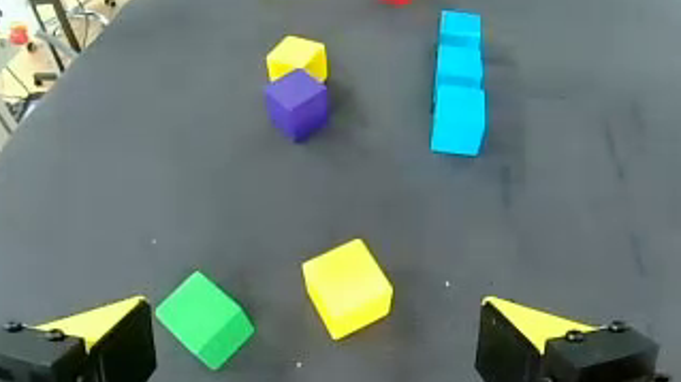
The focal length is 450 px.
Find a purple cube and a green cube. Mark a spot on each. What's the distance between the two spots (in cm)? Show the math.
Purple cube: at (297, 99), depth ≈ 27.3 cm
Green cube: at (201, 316), depth ≈ 18.0 cm
Gap in the image plane ≈ 10.9 cm
Depth gap = 27.3 − 18.0 = 9.3 cm
Distance = √(gap in the image plane² + depth gap²) = √(10.9² + 9.3²) = 14.3 cm
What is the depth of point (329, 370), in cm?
19.1
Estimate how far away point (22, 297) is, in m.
0.22
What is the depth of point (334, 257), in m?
0.20
